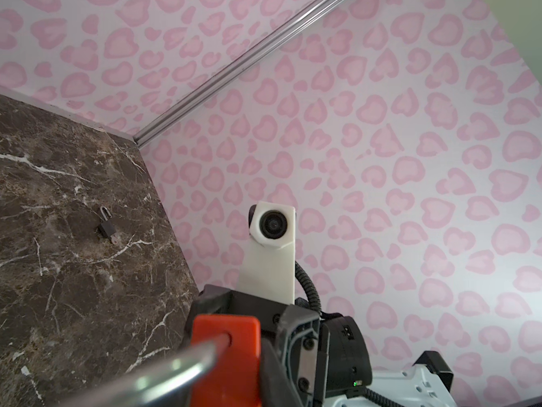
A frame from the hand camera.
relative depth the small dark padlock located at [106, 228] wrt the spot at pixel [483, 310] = -260mm
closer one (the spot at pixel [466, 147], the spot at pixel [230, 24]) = The spot at pixel [230, 24]
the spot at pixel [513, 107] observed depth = 738mm
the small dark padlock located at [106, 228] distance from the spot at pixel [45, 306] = 182mm
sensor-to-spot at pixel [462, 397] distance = 745mm
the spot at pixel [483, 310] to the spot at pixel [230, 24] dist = 870mm
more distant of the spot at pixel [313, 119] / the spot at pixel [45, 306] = The spot at pixel [313, 119]
